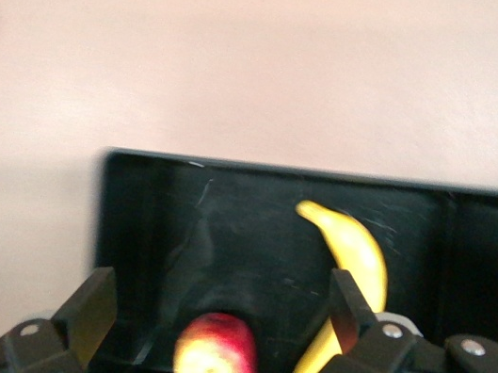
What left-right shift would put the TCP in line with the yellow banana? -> Approximately 10.9 centimetres right.
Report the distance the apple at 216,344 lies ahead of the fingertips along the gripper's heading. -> Roughly 13.5 centimetres.
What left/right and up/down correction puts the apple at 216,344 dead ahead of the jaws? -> Move 1.5 centimetres left and 11.5 centimetres down to align with the apple at 216,344.
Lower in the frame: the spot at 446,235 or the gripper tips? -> The gripper tips are lower in the frame.
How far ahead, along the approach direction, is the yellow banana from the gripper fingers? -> Roughly 15.7 centimetres.
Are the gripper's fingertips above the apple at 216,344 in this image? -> Yes.
